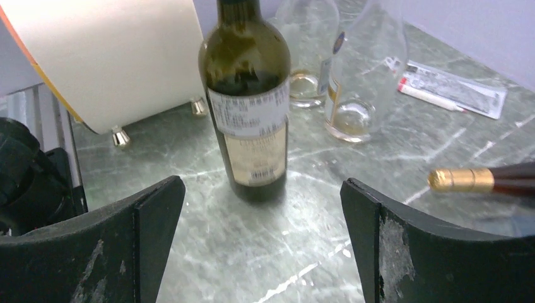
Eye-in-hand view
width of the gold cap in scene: 0.026 m
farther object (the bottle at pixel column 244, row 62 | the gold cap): the gold cap
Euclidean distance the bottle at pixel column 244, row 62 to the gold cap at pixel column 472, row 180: 0.297 m
